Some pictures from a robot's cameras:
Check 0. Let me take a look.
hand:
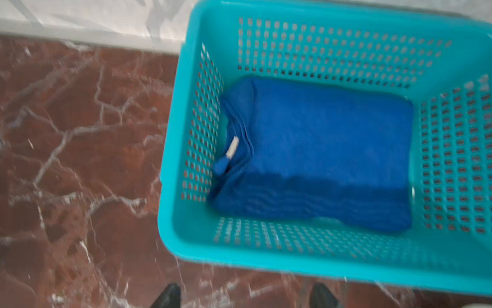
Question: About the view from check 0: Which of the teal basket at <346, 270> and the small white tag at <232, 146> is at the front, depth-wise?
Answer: The teal basket is closest.

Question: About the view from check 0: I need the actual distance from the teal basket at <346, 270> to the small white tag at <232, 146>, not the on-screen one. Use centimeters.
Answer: About 17.4 centimeters.

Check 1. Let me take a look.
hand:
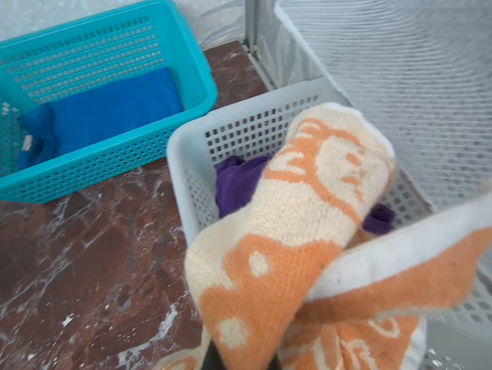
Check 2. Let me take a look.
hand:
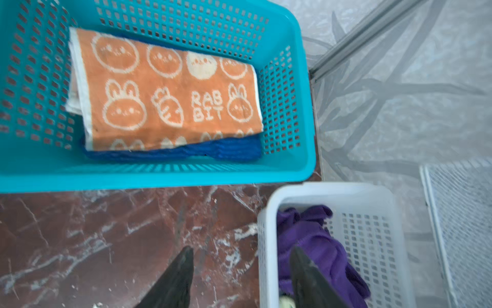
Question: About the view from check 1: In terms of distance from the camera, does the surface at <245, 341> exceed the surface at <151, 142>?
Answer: no

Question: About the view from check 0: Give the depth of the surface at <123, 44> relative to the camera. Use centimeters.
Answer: Depth: 36.7 centimeters.

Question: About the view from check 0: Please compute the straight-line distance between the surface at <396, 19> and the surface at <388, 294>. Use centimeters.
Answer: I'd say 31.4 centimeters.

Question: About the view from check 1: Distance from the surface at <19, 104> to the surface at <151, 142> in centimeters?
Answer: About 29.4 centimeters.

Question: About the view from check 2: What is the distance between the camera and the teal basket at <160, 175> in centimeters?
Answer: 17.6 centimeters from the camera.

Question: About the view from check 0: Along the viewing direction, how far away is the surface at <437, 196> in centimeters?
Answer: The camera is 28.2 centimeters from the surface at <437, 196>.

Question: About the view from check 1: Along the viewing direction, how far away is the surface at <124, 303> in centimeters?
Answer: The surface at <124, 303> sits about 29.1 centimeters away.

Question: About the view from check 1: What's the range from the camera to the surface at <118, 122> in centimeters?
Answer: About 39.6 centimeters from the camera.

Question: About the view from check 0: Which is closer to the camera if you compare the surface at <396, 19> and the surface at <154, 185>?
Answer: The surface at <396, 19>, by the look of it.

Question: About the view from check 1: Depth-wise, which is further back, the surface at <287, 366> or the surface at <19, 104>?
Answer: That's the surface at <19, 104>.

